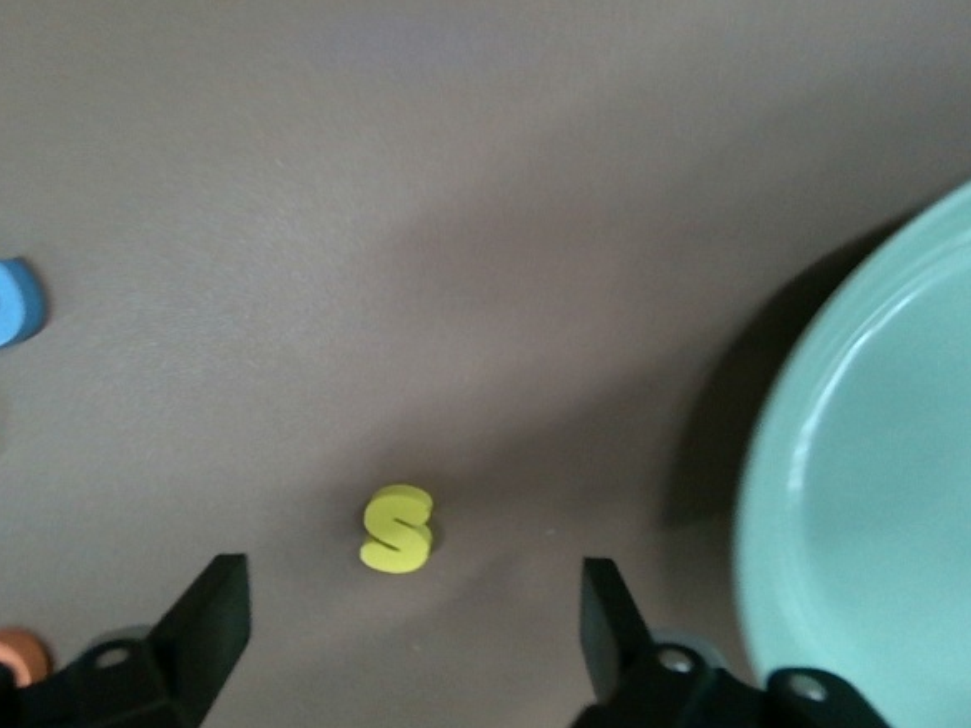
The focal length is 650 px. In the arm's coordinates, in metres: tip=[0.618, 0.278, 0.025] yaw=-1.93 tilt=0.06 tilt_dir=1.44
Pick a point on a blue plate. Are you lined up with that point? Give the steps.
Blue plate: at (863, 529)
Spot straight below the gripper: (430, 536)
Gap right in the image: about 0.125 m
Gap up in the image: about 0.003 m
Image right, in the arm's axes = (cos(yaw), sin(yaw)) = (cos(-1.93), sin(-1.93)) = (-0.352, -0.936)
Image up, in the arm's axes = (-sin(yaw), cos(yaw)) = (0.936, -0.352)
Move = gap right * image right + gap up * image up = 0.125 * (-0.352, -0.936) + 0.003 * (0.936, -0.352) = (-0.041, -0.118) m
New position = tip + move = (0.618, 0.278) + (-0.041, -0.118) = (0.577, 0.160) m
Distance to move = sqrt((-0.041)^2 + (-0.118)^2) = 0.125 m
Lined up (within 0.02 m)? 0.125 >= 0.02, so no
